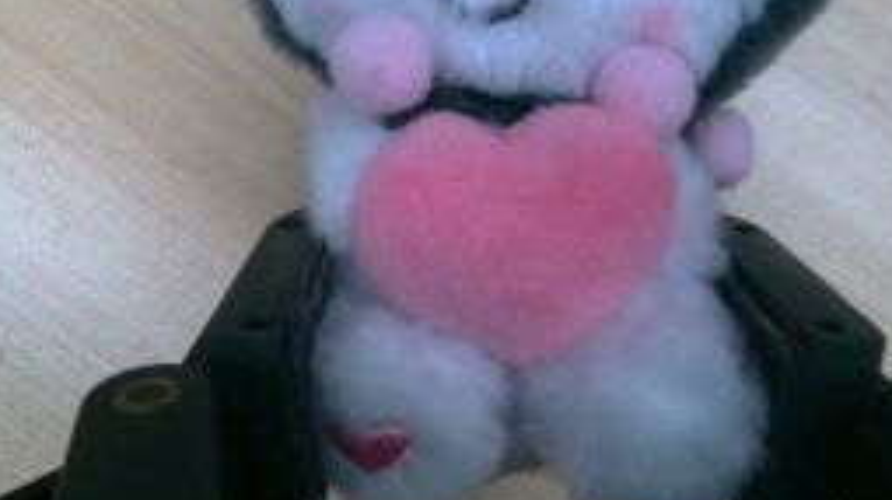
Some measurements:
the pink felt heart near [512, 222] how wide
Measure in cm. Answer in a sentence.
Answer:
For the pink felt heart near [512, 222], the width is 2.4 cm.
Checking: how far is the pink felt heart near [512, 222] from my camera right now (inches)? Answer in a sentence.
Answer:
The range from the camera to the pink felt heart near [512, 222] is 2.3 in.
